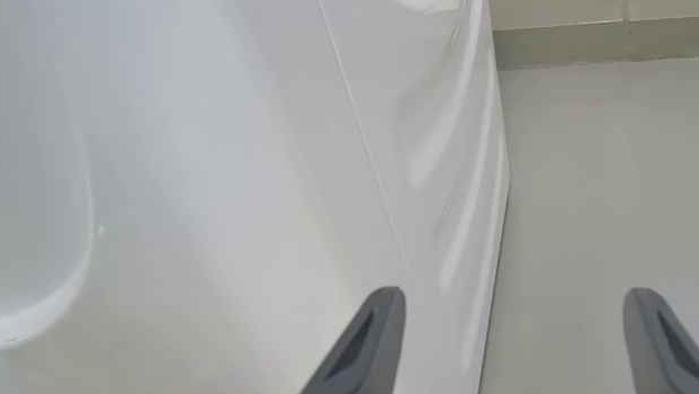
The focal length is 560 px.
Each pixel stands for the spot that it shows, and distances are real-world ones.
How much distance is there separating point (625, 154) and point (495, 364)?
0.346 m

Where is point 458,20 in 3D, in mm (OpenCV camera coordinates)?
(79, -130, 407)

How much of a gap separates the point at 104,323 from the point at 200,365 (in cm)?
5.0

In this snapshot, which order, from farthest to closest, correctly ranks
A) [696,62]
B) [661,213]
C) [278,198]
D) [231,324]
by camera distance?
[696,62], [661,213], [231,324], [278,198]

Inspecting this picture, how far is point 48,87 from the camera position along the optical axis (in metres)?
0.232

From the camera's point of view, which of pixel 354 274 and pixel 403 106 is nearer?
pixel 354 274

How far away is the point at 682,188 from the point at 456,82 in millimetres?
356

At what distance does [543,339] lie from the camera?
0.482 metres

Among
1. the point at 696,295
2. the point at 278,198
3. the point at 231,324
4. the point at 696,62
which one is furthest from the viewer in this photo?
the point at 696,62

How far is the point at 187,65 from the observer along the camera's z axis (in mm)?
184

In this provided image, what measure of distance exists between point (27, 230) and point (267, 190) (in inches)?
6.08

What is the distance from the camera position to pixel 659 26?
0.739m

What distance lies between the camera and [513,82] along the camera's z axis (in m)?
0.853

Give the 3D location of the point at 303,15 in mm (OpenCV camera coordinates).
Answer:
(-15, -62, 199)

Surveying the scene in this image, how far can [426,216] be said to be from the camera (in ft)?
1.055

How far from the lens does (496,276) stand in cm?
55.0

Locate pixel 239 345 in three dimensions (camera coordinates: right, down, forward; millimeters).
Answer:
(-52, 72, 287)

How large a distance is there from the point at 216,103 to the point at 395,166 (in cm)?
10.7

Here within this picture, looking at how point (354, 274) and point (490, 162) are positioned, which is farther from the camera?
point (490, 162)

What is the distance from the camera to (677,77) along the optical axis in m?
0.752

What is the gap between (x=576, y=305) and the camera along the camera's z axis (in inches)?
19.74

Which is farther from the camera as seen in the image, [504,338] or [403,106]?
[504,338]

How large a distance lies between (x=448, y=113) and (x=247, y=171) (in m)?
0.205
